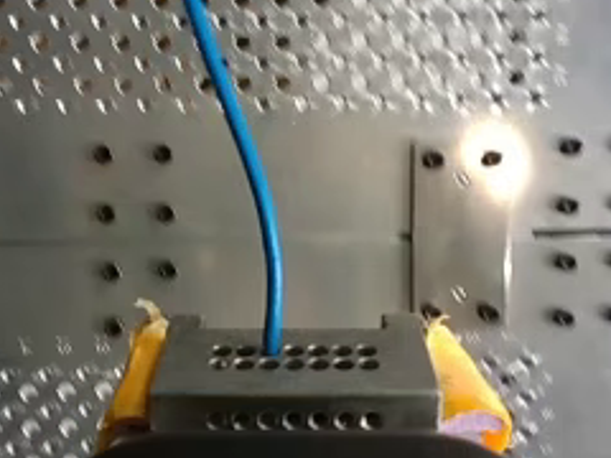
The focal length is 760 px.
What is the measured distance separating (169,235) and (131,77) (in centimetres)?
8.2

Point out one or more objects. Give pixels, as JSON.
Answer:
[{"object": "connector", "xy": [299, 388]}]

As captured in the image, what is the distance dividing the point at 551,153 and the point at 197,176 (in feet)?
0.606

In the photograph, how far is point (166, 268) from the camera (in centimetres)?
40.1

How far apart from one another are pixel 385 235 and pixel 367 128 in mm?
57

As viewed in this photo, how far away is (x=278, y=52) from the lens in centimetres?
38.9

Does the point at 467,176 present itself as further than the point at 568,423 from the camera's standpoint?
No

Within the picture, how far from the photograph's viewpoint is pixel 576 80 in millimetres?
402

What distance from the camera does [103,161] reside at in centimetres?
39.1

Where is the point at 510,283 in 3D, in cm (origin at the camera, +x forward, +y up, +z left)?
(41.2, -2.9, -10.9)

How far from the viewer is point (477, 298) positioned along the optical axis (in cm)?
40.9

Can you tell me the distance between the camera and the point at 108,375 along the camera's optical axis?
1.334 ft

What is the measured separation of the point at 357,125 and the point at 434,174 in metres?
0.047

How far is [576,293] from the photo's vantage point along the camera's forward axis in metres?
0.416

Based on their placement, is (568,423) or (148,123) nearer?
(148,123)

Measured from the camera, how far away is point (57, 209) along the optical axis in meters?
0.393

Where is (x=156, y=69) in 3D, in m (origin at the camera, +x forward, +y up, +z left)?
(0.386, 0.080, 0.075)
